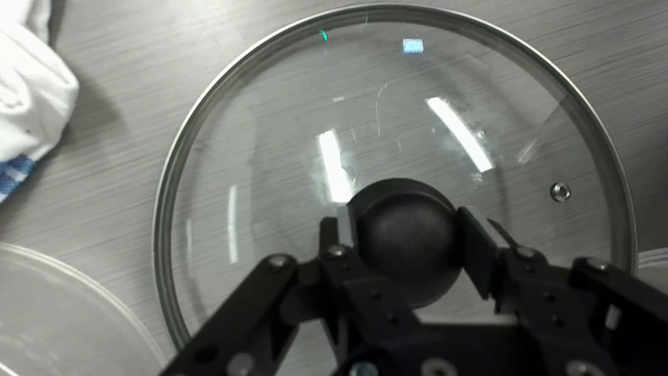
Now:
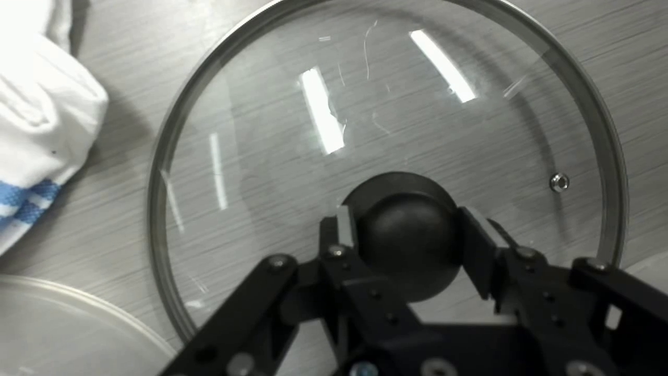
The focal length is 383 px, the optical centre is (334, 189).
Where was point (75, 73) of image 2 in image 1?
[51, 62]
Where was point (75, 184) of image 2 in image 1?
[49, 161]
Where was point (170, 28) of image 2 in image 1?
[142, 23]
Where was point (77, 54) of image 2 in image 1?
[54, 42]
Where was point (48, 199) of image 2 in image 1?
[23, 173]
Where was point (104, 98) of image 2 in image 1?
[75, 85]
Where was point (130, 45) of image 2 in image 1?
[104, 36]
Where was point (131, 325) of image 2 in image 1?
[97, 290]
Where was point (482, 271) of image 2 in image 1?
on the gripper
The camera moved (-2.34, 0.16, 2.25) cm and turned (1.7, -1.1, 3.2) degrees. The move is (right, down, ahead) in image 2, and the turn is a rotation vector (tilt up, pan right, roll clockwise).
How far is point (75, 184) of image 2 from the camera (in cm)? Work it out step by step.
Match in image 1: (49, 161)
Lens distortion: small
With the camera's turn undone = (49, 161) rotated by (-1.7, 1.1, -3.2) degrees = (60, 188)
Disparity in x = 60 − 75 = -15 px
Pixels from centre = 60 − 334 = -274 px
Depth = (focal length × move right − pixels from centre × move ahead) ÷ disparity = (383 × (-2.34) − (-274) × 2.25) ÷ (-15) = (-896.22 − (-616.5)) ÷ (-15) = -279.72 ÷ (-15) = 18.6 cm
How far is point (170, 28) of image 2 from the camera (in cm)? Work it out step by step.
Match in image 1: (142, 23)
Lens distortion: small
With the camera's turn undone = (142, 23) rotated by (-1.7, 1.1, -3.2) degrees = (145, 48)
Disparity in x = 145 − 170 = -25 px
Pixels from centre = 145 − 334 = -189 px
Depth = (focal length × move right − pixels from centre × move ahead) ÷ disparity = (383 × (-2.34) − (-189) × 2.25) ÷ (-25) = (-896.22 − (-425.25)) ÷ (-25) = -470.97 ÷ (-25) = 18.8 cm
